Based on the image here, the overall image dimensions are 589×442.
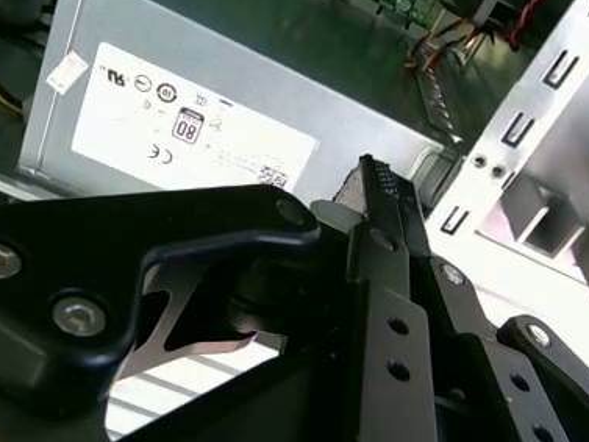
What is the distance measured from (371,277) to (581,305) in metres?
0.378

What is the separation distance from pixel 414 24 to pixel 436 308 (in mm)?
255

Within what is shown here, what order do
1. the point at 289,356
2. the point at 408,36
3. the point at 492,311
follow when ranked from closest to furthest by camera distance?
1. the point at 289,356
2. the point at 408,36
3. the point at 492,311

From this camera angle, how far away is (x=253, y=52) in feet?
0.657

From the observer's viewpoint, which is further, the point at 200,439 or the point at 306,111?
the point at 306,111

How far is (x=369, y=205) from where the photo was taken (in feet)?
0.440

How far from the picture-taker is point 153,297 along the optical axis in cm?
9.7

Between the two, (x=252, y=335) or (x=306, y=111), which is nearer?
(x=252, y=335)

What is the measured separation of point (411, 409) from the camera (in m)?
0.075

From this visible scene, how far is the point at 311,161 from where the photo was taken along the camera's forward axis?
0.712 ft

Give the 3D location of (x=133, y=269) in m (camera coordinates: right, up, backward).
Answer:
(-0.022, -0.007, -0.085)

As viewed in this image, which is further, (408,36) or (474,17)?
(408,36)

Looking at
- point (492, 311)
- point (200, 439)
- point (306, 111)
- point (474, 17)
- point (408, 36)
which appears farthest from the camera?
point (492, 311)

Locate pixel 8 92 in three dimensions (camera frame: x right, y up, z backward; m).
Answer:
(-0.131, 0.059, -0.293)

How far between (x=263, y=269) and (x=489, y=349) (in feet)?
0.132

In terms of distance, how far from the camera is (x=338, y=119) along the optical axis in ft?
0.684

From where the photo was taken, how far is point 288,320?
0.363ft

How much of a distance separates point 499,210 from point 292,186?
213mm

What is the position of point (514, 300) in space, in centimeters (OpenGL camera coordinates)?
(15.7, -5.7, -43.0)

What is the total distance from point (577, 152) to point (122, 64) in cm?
27.6

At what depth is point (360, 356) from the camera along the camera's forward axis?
3.20 inches

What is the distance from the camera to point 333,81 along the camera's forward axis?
211 mm

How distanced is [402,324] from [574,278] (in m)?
0.369
